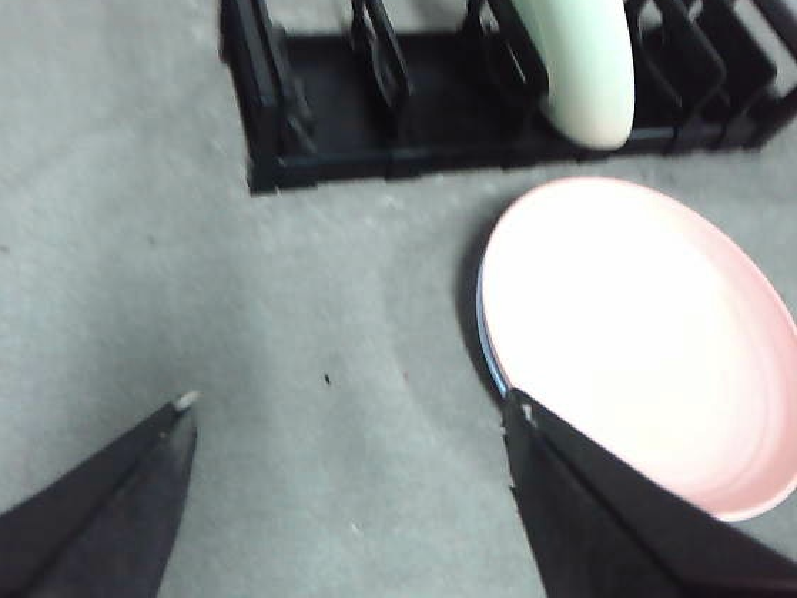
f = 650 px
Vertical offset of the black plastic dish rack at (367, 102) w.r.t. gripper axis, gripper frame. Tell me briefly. You need 1.6 cm up.
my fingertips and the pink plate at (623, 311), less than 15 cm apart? no
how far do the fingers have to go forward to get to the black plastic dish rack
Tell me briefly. Roughly 33.7 cm ahead of the tips.
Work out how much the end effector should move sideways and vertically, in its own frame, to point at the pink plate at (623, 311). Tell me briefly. Go 16.6 cm right and 10.0 cm down.
